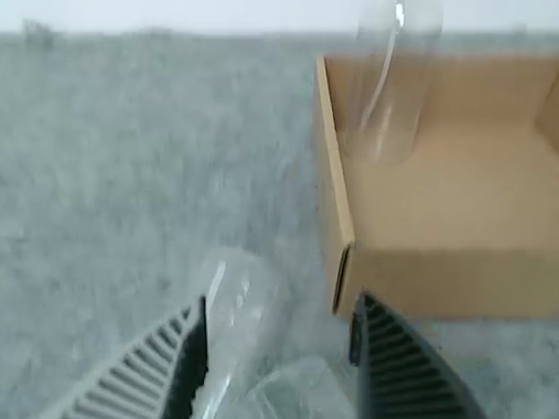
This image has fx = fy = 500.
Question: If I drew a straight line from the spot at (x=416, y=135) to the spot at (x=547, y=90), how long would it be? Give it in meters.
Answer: 0.084 m

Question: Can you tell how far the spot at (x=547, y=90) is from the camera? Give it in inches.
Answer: 12.8 in

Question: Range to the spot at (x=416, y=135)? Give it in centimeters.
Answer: 33.5 cm

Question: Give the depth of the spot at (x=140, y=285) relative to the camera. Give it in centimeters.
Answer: 24.8 cm

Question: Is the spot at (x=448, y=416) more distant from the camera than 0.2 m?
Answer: No

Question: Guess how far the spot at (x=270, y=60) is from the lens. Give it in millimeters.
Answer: 411 mm

